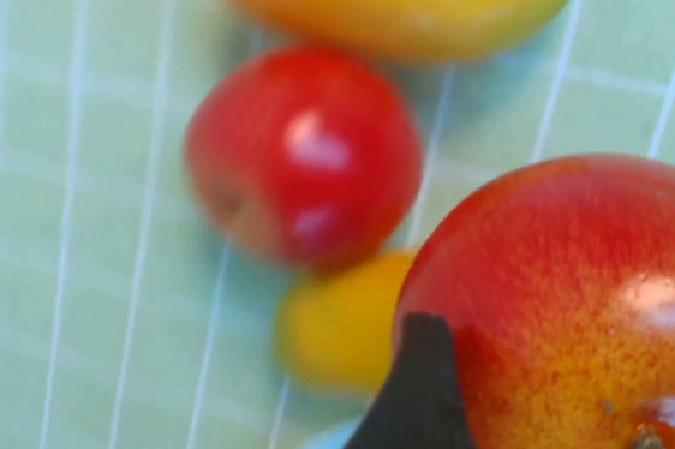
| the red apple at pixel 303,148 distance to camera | 9 inches |
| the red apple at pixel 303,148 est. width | 3 inches |
